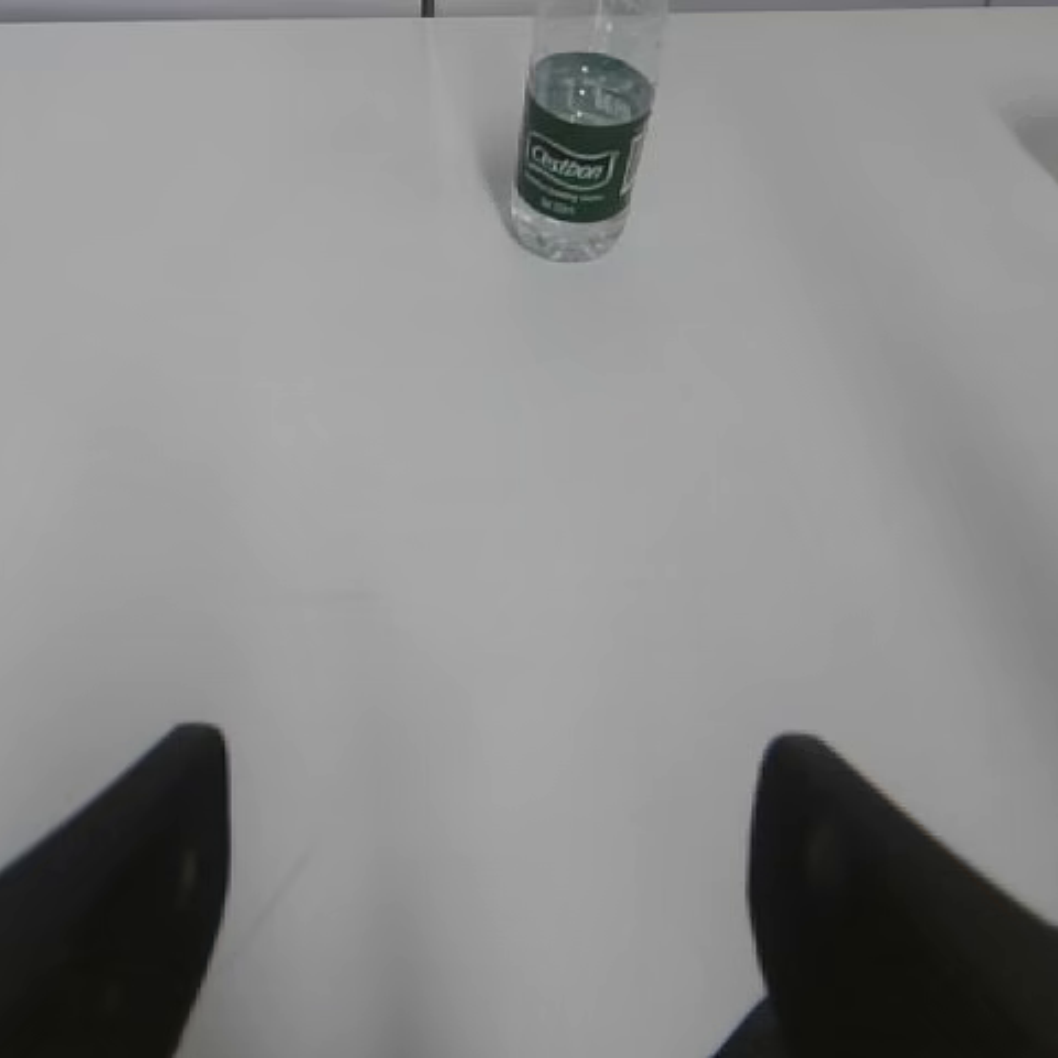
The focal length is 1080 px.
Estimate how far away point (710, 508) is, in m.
0.43
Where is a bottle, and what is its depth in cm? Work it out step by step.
Location: (585, 128)
Endpoints: (522, 119), (644, 135)
Apparent span = sqrt((644 - 522)**2 + (135 - 119)**2) = 123 px
Physical span ~ 5.5 cm
Depth = focal length * physical span / apparent span = 1080 * 5.5 / 123 = 48.3 cm
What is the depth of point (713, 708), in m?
0.38
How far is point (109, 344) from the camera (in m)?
0.47
